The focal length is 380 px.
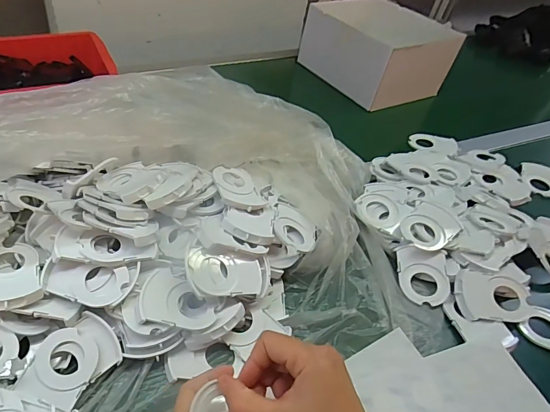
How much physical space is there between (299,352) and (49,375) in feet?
0.726

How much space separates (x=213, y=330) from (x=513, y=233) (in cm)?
39.1

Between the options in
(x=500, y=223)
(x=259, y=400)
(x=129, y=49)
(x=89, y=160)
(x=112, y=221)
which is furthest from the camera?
(x=129, y=49)

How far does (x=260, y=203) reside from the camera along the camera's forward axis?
0.453 meters

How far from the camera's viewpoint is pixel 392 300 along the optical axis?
43.1 cm

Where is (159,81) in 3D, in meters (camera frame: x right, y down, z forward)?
(-0.115, -0.122, 0.374)

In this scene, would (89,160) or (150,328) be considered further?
(89,160)

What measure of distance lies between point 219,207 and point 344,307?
176 mm

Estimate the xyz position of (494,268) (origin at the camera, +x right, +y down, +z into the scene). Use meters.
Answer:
(0.249, 0.075, 0.484)

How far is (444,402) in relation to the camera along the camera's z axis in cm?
36.9

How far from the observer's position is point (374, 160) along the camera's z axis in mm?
639

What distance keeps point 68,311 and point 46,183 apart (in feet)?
0.636

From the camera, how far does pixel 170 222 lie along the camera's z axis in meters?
0.414

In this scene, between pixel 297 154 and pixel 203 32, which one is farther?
pixel 203 32

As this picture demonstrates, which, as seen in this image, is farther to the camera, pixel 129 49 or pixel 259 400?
pixel 129 49

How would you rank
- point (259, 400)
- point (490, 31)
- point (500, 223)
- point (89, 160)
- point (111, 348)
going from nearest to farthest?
point (259, 400)
point (111, 348)
point (89, 160)
point (500, 223)
point (490, 31)

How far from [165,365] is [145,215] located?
15.5cm

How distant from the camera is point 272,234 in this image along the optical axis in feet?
1.389

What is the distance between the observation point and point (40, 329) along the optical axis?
318mm

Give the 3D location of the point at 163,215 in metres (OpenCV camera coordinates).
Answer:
(-0.127, 0.011, 0.414)

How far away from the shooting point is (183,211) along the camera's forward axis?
407 mm

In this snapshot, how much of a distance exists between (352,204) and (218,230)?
0.637 feet

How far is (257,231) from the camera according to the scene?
418mm
